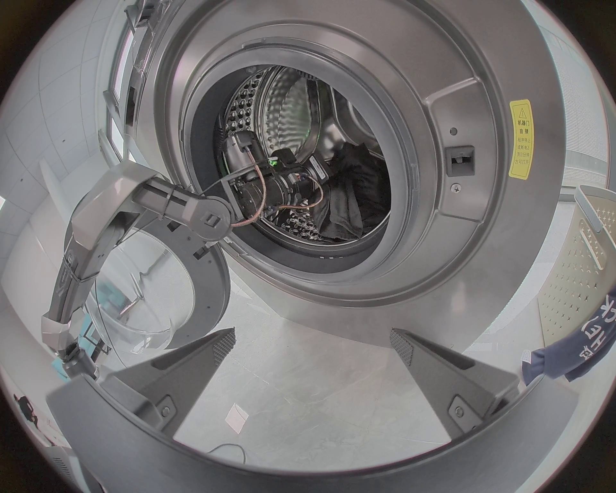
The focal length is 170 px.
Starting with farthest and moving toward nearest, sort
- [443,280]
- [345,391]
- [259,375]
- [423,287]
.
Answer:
[259,375] > [345,391] > [423,287] > [443,280]

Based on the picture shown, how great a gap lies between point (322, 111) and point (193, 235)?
38.7cm

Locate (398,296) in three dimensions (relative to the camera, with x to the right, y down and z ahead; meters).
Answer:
(0.131, 0.073, 0.222)

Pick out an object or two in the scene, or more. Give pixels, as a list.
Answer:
- yellow warning sticker [520,138]
- black garment [350,192]

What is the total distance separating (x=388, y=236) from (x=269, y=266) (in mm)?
234

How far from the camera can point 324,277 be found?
10.59 inches

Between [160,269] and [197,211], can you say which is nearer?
[197,211]

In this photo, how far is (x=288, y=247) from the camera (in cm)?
34.6

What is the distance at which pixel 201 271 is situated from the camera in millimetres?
318

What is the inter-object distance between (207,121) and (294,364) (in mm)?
630

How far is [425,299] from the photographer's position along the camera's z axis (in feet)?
0.63

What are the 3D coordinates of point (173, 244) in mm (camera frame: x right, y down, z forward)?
(-267, -4, 273)

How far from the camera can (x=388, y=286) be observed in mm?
220

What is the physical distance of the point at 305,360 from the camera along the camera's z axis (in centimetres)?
46.5

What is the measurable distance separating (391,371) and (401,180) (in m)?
0.46

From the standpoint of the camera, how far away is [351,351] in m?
0.43

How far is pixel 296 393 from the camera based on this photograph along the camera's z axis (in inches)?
15.43

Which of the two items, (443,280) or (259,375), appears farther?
(259,375)
